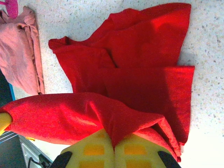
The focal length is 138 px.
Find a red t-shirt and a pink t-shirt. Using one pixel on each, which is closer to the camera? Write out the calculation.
Red t-shirt: at (150, 83), depth ≈ 19.5 cm
Pink t-shirt: at (19, 59), depth ≈ 39.0 cm
Compare the depths: 19.5 < 39.0
Closer to the camera: red t-shirt
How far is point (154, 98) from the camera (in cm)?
19.8
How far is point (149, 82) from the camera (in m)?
0.195
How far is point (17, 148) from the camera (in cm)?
71.0
